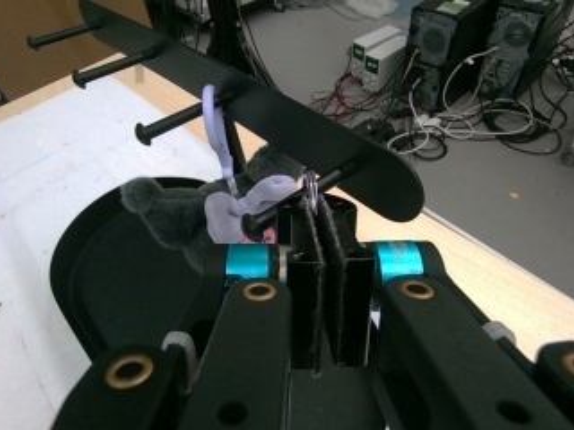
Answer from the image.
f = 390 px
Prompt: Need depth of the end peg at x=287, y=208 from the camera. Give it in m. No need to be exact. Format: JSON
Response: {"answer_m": 0.11}

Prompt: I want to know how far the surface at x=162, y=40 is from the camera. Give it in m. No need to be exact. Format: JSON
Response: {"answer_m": 0.18}

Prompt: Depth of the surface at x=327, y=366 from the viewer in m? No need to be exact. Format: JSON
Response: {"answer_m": 0.26}

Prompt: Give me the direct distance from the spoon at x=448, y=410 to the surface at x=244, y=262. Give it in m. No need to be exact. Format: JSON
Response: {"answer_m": null}

